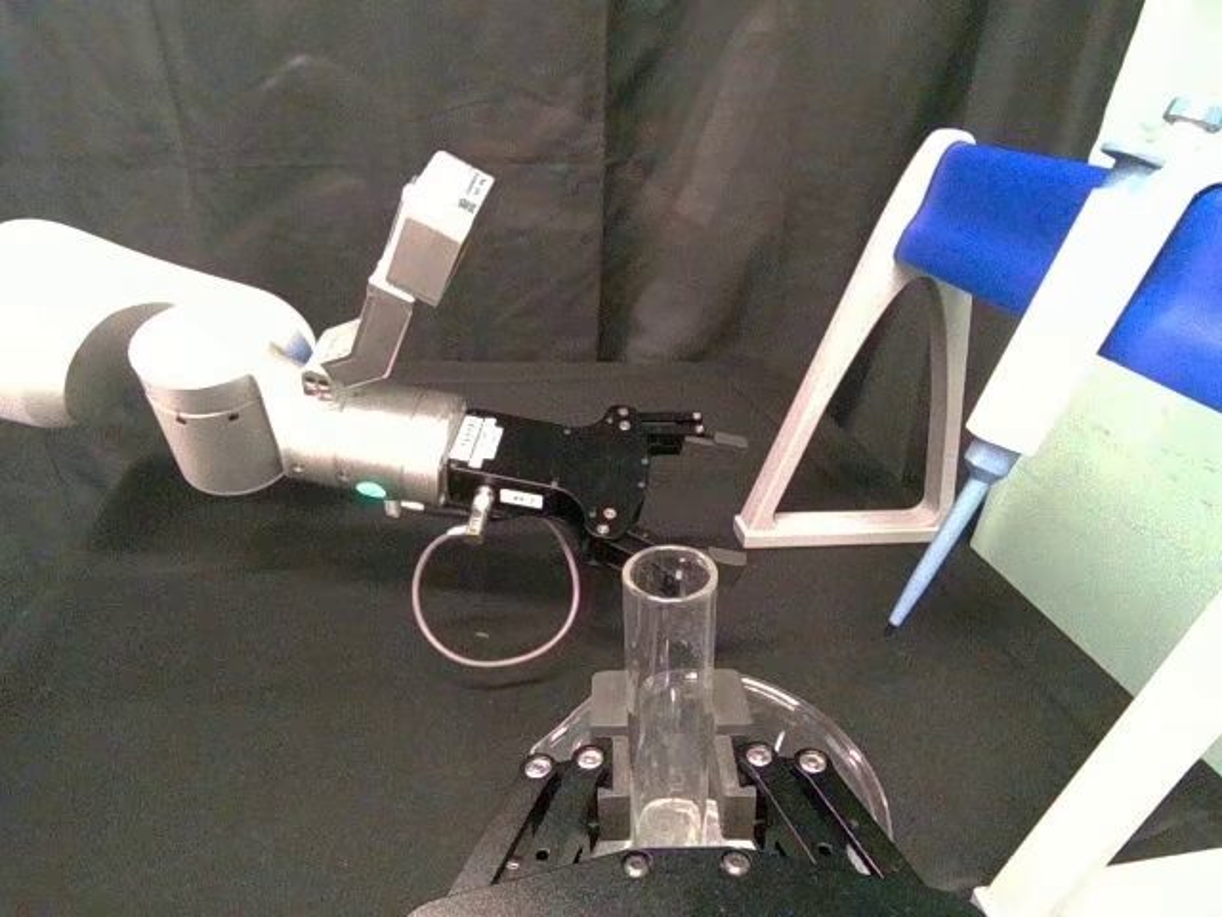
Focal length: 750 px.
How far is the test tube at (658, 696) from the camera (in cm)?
13.6
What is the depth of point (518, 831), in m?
0.12
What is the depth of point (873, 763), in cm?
37.9
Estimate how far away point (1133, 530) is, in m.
0.74
